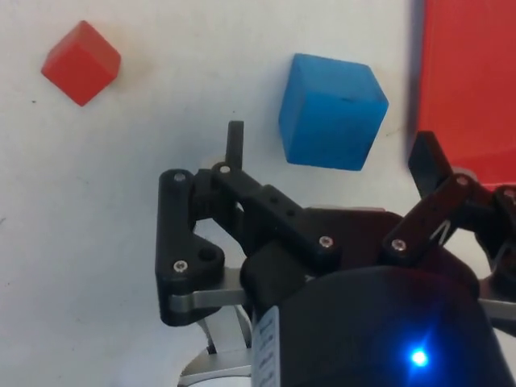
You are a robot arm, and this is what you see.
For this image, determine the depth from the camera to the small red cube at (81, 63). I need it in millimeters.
about 266 millimeters
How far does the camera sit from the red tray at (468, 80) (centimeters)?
about 32.2 centimeters
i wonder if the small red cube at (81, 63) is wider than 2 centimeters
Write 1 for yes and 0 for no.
1
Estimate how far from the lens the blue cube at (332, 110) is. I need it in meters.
about 0.271 meters
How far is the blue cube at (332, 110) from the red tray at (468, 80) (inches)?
about 4.4 inches
